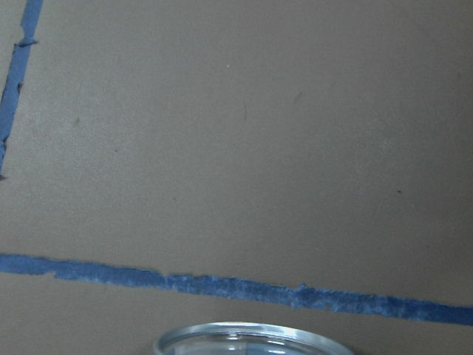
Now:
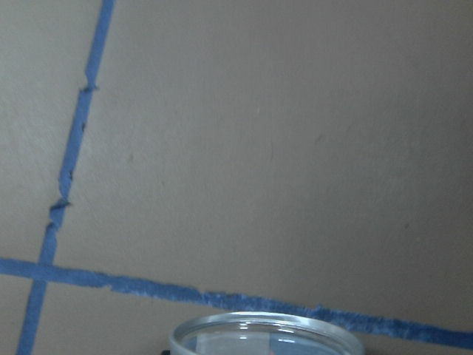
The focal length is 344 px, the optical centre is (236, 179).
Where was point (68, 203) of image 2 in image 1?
[1, 176]
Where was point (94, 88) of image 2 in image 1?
[33, 42]
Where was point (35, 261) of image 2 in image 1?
out of view
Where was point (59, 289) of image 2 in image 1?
out of view
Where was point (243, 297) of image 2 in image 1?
[214, 279]
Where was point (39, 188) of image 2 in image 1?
out of view
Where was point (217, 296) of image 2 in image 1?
[183, 278]
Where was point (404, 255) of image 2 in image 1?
[397, 223]
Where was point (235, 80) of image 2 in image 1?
[200, 31]
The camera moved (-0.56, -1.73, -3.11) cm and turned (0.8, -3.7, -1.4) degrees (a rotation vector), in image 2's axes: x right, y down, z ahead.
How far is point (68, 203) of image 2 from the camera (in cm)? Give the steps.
Match in image 1: (1, 176)
Lens distortion: small
Without the rotation = (1, 176) rotated by (-0.8, 3.7, 1.4) degrees = (32, 176)
Parallax in x = 32 - 68 = -36 px
Pixels from centre = 32 - 236 = -204 px
Depth = (focal length * move right - pixels from centre * move ahead) / parallax = (344 * (-0.56) - (-204) * (-3.11)) / (-36) = (-192.64 - 634.44) / (-36) = -827.08 / (-36) = 23.0 cm
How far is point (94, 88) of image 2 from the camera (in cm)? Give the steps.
Match in image 1: (33, 42)
Lens distortion: small
Without the rotation = (33, 42) rotated by (-0.8, 3.7, 1.4) degrees = (66, 48)
Parallax in y = 48 - 88 = -40 px
Pixels from centre = 48 - 179 = -131 px
Depth = (focal length * move down - pixels from centre * move ahead) / parallax = (344 * (-1.73) - (-131) * (-3.11)) / (-40) = (-595.12 - 407.41) / (-40) = -1002.53 / (-40) = 25.1 cm
